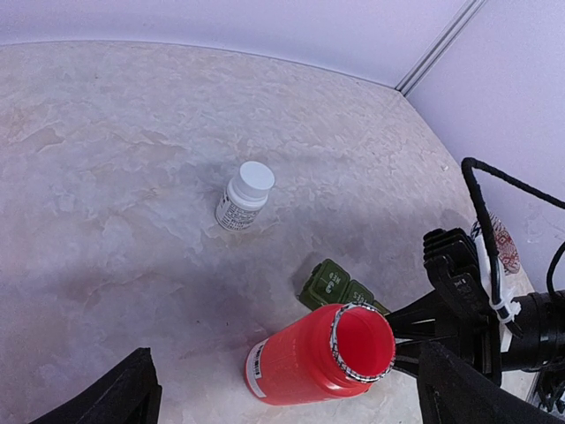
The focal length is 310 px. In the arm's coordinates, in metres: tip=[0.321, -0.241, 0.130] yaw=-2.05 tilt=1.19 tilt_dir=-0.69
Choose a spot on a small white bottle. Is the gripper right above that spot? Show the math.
Small white bottle: at (245, 194)
Spot straight below the gripper: (202, 394)
Gap right in the image ≈ 0.005 m
Gap up in the image ≈ 0.137 m
Image right, in the arm's axes = (cos(yaw), sin(yaw)) = (cos(-2.05), sin(-2.05)) = (-0.461, -0.887)
Image up, in the arm's axes = (-sin(yaw), cos(yaw)) = (0.887, -0.461)
Move = gap right * image right + gap up * image up = 0.005 * (-0.461, -0.887) + 0.137 * (0.887, -0.461) = (0.119, -0.068) m
New position = tip + move = (0.321, -0.241) + (0.119, -0.068) = (0.440, -0.309) m
Distance to move = sqrt(0.119^2 + (-0.068)^2) = 0.137 m
Lined up (within 0.02 m)? 0.137 >= 0.02, so no
